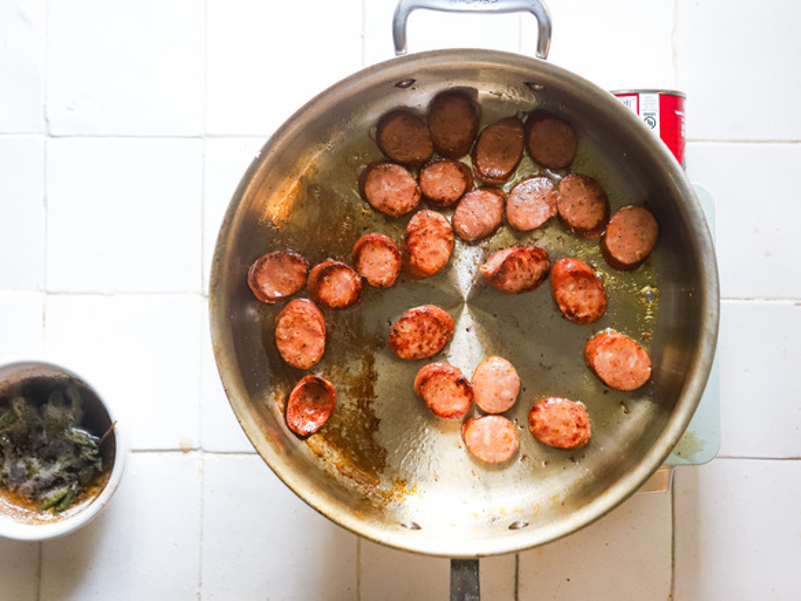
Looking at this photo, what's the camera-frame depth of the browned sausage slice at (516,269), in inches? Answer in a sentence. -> In camera coordinates, the browned sausage slice at (516,269) has a depth of 20.1 inches.
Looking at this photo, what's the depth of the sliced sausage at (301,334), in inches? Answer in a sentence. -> In camera coordinates, the sliced sausage at (301,334) has a depth of 20.1 inches.
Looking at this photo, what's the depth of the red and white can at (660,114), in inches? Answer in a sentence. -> In camera coordinates, the red and white can at (660,114) has a depth of 19.9 inches.
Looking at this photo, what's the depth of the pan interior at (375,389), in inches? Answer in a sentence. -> In camera coordinates, the pan interior at (375,389) has a depth of 20.5 inches.
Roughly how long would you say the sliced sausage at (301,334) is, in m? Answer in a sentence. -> In real life, the sliced sausage at (301,334) is about 0.042 metres long.
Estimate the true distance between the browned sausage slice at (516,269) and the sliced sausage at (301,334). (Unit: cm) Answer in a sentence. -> The estimated distance from the sliced sausage at (301,334) to the browned sausage slice at (516,269) is 13.5 centimetres.
